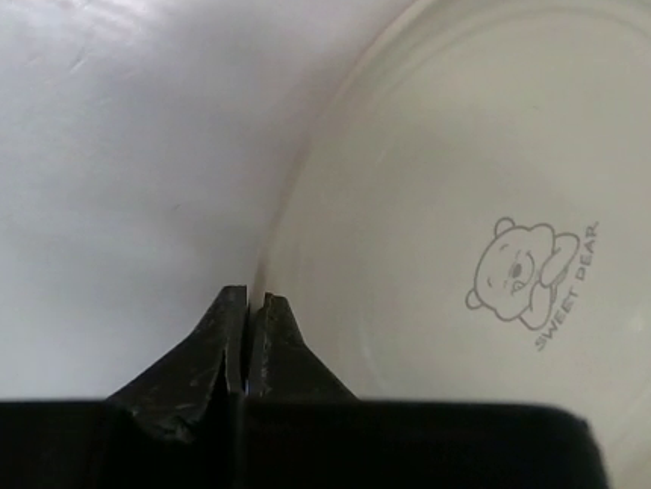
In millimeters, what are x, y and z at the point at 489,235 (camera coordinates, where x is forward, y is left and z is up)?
(192, -51, 3)

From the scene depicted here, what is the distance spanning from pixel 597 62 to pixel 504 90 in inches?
1.23

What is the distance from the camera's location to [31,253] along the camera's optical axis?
166 mm

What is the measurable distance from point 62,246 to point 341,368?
9.1 cm

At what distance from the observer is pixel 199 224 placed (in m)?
0.176

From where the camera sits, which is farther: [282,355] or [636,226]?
[636,226]

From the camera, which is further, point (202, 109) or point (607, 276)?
point (607, 276)

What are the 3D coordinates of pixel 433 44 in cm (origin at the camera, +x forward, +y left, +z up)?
(16.8, -3.0, 5.6)

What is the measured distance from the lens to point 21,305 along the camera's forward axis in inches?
6.68

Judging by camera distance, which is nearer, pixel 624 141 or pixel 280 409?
pixel 280 409

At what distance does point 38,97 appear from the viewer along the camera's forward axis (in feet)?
0.510

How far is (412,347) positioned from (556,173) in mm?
71

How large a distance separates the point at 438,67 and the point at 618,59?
5.9cm

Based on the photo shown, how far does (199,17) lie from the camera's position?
0.525 ft

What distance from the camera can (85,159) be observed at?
0.534 feet

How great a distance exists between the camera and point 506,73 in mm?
177

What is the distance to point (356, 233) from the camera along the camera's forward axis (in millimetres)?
179

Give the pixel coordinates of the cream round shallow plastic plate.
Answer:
(521, 220)
